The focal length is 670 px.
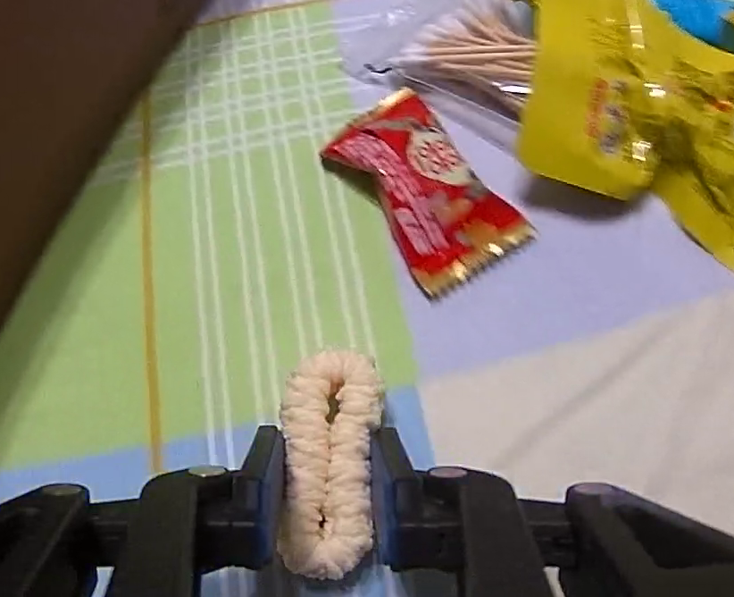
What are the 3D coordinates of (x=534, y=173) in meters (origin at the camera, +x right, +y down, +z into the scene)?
(0.058, -0.043, 0.223)

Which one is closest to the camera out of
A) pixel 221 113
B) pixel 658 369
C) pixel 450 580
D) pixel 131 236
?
pixel 450 580

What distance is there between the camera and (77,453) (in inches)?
6.98

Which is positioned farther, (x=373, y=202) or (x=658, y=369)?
(x=373, y=202)

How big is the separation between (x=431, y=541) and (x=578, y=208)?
0.148 metres

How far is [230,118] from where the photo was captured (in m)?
0.234

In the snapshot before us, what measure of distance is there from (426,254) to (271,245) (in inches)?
1.92

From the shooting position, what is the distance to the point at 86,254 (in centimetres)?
20.8

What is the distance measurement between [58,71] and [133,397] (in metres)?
0.104

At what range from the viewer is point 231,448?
0.589 ft

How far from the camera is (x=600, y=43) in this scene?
8.03 inches

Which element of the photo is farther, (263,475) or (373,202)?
(373,202)

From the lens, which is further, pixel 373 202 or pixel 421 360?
pixel 373 202

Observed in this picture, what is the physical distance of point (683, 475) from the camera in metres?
0.176

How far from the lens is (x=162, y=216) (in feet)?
0.702

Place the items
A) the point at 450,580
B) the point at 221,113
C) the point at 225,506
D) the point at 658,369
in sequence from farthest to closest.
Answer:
1. the point at 221,113
2. the point at 658,369
3. the point at 450,580
4. the point at 225,506

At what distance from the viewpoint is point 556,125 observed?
198mm

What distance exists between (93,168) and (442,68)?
0.131 metres

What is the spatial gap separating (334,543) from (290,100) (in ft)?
0.529

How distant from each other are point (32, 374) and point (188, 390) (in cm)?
5.2

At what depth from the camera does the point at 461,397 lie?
18.7 centimetres

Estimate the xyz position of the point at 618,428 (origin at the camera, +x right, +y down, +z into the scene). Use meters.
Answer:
(0.073, 0.038, 0.182)

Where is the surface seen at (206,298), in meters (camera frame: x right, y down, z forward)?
(-0.049, 0.000, 0.201)
